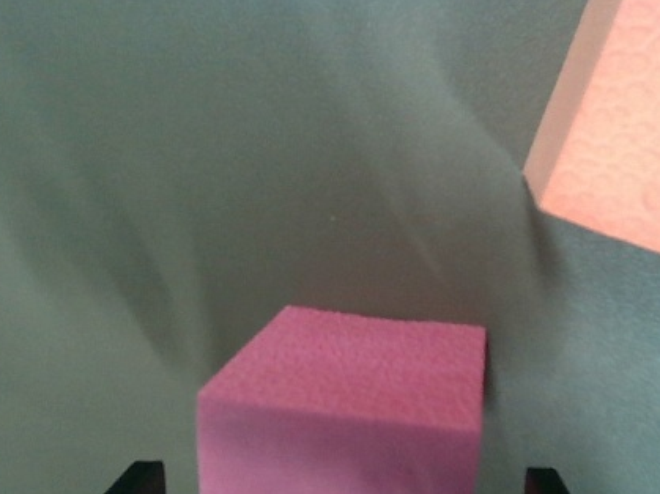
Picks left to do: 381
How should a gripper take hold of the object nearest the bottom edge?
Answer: Close the jaws gently on two opposite sides so it isn't squashed.
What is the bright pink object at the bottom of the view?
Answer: A foam-like block
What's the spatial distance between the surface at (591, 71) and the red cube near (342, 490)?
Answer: Straight-line distance, the surface at (591, 71) to the red cube near (342, 490): 9.5 centimeters.
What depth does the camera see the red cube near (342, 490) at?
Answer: In camera coordinates, the red cube near (342, 490) has a depth of 12.8 centimeters.
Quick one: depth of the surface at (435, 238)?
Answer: Along the camera's viewing axis, the surface at (435, 238) is 17.0 centimeters out.
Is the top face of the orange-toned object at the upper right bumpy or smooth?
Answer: Bumpy
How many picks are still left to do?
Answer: There are 381 picks left to do.
